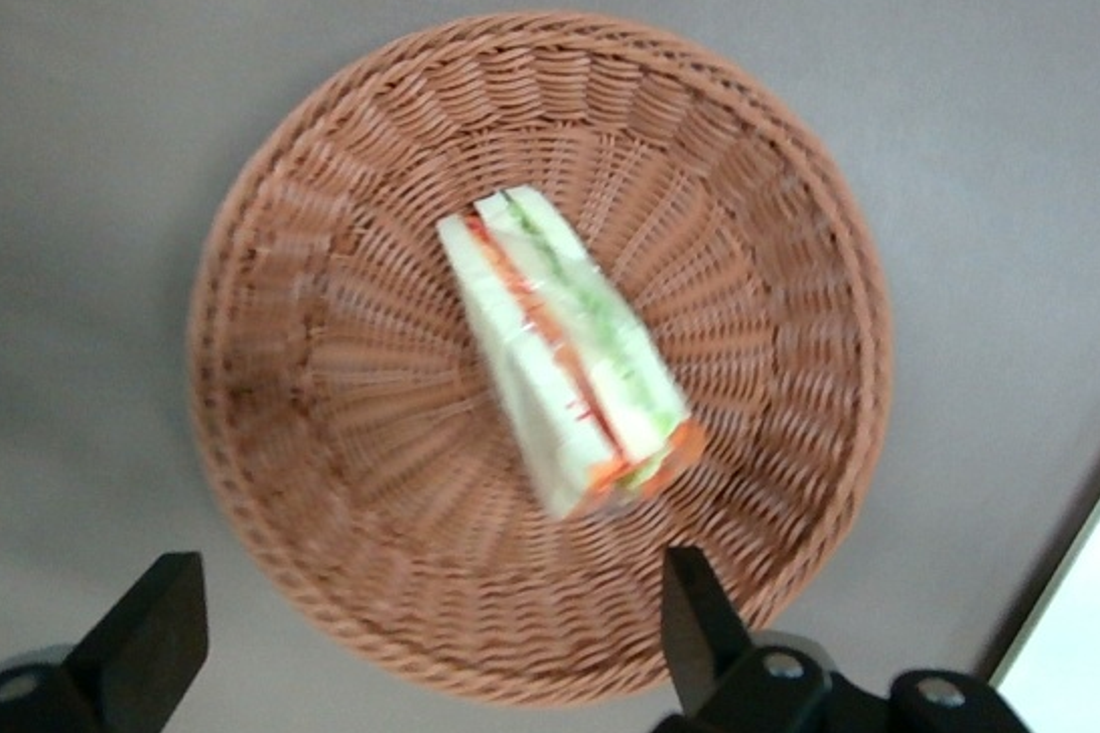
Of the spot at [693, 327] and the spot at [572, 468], the spot at [572, 468] is higher.
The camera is 371 mm above the table.
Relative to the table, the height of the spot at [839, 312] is 44 mm.
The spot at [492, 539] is 16 mm above the table.
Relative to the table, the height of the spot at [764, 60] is 0 mm.
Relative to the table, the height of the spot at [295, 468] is 30 mm.
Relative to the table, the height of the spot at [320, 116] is 53 mm.
